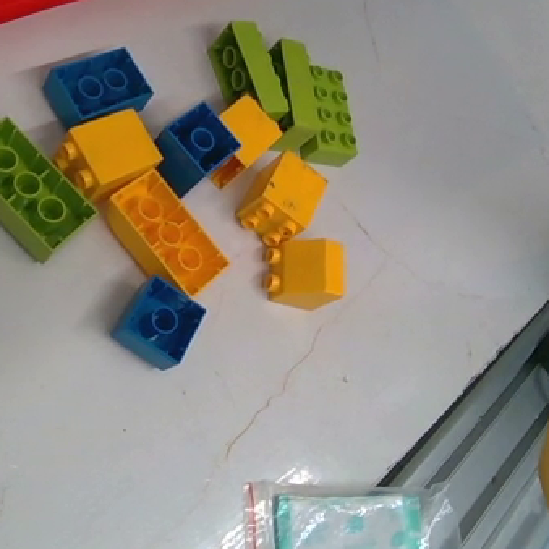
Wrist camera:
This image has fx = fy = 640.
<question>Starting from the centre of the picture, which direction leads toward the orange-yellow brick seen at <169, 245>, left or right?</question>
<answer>left</answer>
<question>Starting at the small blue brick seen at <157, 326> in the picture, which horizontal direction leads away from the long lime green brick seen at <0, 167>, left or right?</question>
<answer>right</answer>
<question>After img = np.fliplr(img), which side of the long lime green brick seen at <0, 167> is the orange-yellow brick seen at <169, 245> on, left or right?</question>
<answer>left</answer>
